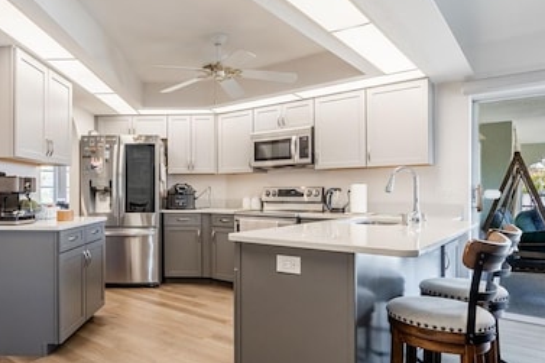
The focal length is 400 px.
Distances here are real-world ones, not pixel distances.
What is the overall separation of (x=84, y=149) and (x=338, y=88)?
2.99 metres

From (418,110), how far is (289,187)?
1630 mm

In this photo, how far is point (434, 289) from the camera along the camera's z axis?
2.38m

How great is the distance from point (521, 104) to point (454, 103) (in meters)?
0.57

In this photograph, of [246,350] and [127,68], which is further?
[127,68]

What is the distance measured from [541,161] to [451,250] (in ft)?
4.00

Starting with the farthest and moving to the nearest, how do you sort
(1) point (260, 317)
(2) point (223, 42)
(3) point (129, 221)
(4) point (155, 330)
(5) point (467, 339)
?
1. (3) point (129, 221)
2. (2) point (223, 42)
3. (4) point (155, 330)
4. (1) point (260, 317)
5. (5) point (467, 339)

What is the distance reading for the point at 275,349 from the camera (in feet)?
6.57

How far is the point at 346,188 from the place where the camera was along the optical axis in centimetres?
487

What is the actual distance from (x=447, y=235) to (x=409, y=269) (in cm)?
40

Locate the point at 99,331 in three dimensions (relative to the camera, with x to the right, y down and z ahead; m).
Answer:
(-1.42, 1.23, 3.01)

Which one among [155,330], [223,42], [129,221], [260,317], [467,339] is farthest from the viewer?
[129,221]

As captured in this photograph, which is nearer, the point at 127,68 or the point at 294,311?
the point at 294,311

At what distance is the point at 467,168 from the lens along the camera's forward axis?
4187mm

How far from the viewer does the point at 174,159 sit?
520cm

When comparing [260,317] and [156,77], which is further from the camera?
[156,77]

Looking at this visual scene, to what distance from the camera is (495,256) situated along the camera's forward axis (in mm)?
1744

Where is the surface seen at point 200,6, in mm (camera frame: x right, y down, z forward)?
(-593, -1379, 3136)

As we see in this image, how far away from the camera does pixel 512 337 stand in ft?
11.5

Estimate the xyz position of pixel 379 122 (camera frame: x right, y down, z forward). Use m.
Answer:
(1.03, -0.59, 4.34)

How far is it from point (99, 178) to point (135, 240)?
2.85ft

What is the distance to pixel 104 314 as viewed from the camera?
345 cm

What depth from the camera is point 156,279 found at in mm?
4595
